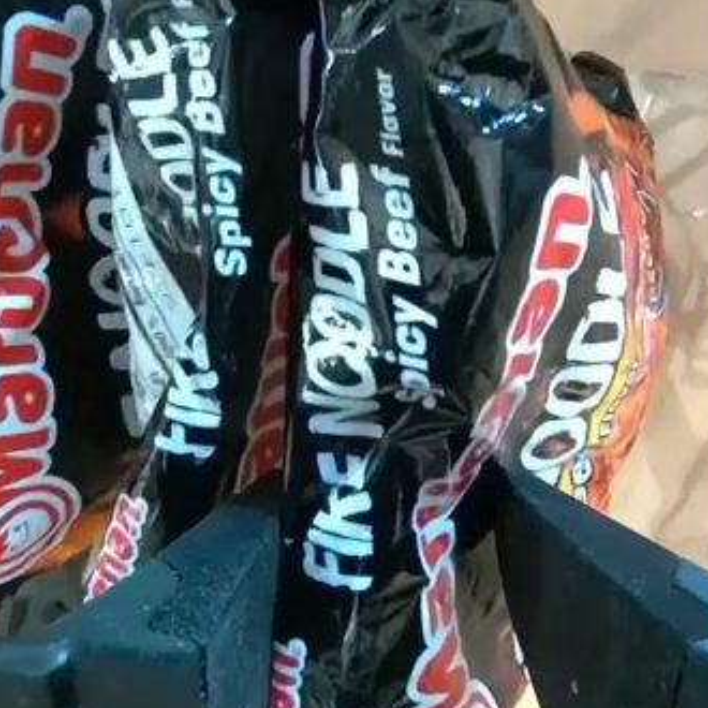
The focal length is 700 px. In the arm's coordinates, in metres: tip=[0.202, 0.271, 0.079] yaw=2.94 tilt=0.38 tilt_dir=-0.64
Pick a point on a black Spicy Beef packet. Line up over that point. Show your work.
Black Spicy Beef packet: at (376, 303)
Spot straight below the gripper: (392, 495)
Offset right in the picture: about 0.005 m, after correcting for the viewing angle (in raw pixels, the point is left of the landing spot)
Offset up in the picture: about 0.033 m
Picture right, in the arm's axes = (cos(yaw), sin(yaw)) = (cos(2.94), sin(2.94)) = (-0.980, 0.200)
Picture up, in the arm's axes = (-sin(yaw), cos(yaw)) = (-0.200, -0.980)
Move = offset right * picture right + offset up * picture up = 0.005 * (-0.980, 0.200) + 0.033 * (-0.200, -0.980) = (-0.011, -0.031) m
Goal = tip + move = (0.202, 0.271) + (-0.011, -0.031) = (0.191, 0.240) m
Distance to move = sqrt((-0.011)^2 + (-0.031)^2) = 0.033 m
Lined up before moving (within 0.02 m)? 0.033 >= 0.02, so no
